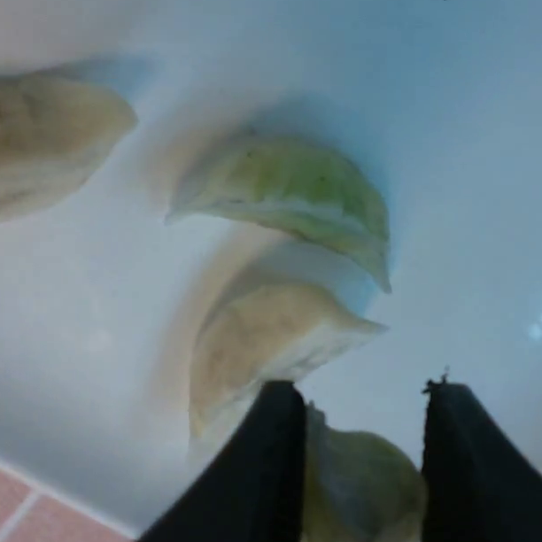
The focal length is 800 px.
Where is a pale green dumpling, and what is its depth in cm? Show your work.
Location: (279, 182)
Endpoints: (200, 166), (388, 230)
Apparent span = √((388 − 200)² + (230 − 166)²) = 199 px
Actual span ≈ 4.8 cm
Depth = focal length × actual span ÷ apparent span = 800 × 4.8 ÷ 199 = 19.3 cm
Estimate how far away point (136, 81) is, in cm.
18.5
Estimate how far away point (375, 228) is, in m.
0.193
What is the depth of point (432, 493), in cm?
9.5
